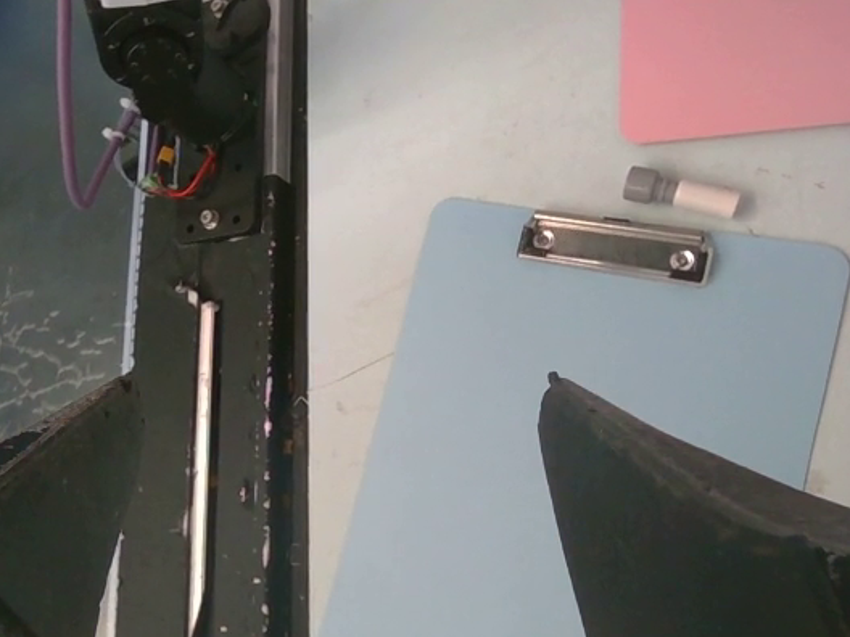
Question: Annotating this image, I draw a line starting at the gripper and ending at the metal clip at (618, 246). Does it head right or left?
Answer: right

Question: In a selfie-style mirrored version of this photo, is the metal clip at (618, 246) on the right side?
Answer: no

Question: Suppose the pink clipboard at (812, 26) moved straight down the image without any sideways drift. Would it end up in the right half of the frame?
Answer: yes

